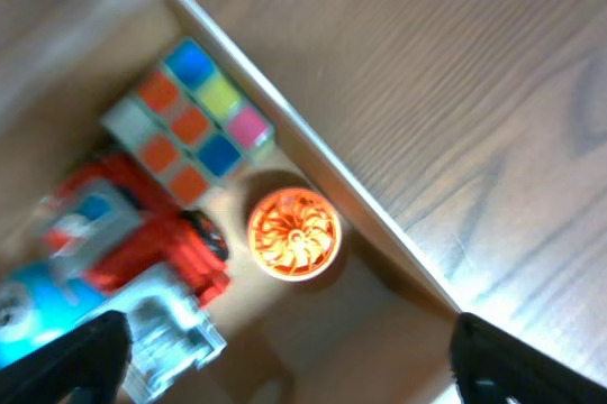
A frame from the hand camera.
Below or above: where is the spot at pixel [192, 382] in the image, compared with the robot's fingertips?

Below.

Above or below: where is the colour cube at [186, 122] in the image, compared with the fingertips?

Above.

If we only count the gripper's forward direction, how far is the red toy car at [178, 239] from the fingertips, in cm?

About 7.3 cm.

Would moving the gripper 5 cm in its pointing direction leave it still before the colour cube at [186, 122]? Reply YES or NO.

YES.

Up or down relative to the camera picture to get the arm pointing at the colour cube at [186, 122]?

Up.

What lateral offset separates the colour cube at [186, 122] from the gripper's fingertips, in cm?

Left 4.5 cm.

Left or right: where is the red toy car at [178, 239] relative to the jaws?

Left.

